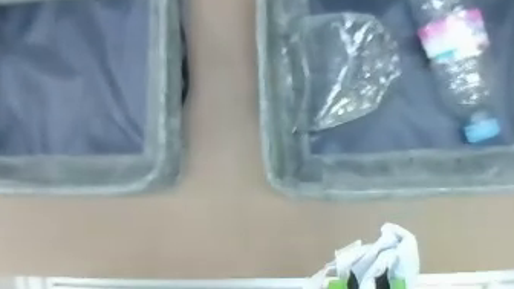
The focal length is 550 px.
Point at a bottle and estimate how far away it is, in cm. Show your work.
Pixel: (453, 34)
Opposite edges: (429, 58), (488, 42)
Apparent span = √((488 - 429)² + (58 - 42)²) = 61 px
Actual span ≈ 5.5 cm
Depth = focal length · actual span / apparent span = 550 · 5.5 / 61 = 49.6 cm
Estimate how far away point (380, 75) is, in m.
0.477
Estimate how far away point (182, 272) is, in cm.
53.1
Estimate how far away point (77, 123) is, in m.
0.515
